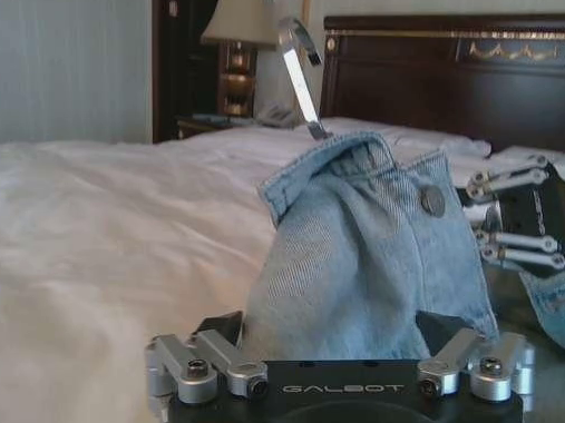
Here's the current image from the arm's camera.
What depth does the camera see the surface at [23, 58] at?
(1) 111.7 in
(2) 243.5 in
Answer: 1
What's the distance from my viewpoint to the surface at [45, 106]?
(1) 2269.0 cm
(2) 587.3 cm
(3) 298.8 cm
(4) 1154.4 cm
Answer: 3
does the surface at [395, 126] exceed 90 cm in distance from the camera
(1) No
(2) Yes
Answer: 2
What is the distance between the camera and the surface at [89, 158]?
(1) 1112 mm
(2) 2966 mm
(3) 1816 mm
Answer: 1
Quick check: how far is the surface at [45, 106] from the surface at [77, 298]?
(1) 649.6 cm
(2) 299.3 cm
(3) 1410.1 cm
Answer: 2
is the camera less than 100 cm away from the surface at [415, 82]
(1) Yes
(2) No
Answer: 2
